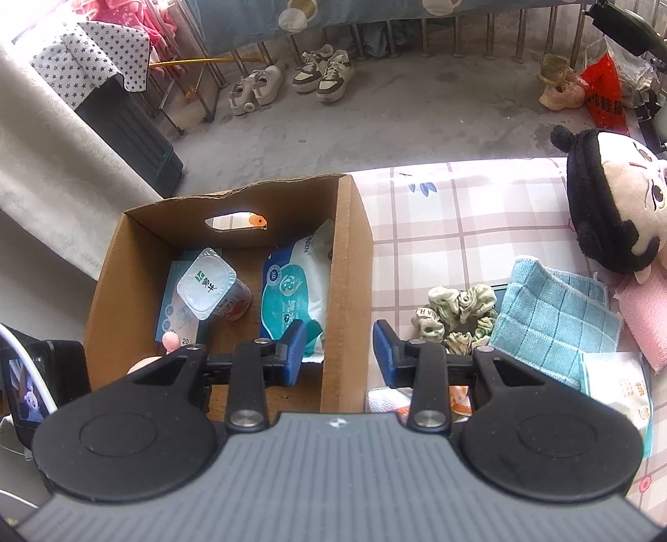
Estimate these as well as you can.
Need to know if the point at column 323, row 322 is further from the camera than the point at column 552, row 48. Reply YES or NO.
NO
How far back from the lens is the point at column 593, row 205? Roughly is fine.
About 217mm from the camera.
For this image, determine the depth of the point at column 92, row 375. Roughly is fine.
266mm or so.
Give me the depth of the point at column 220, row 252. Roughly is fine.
Somewhere near 404mm.
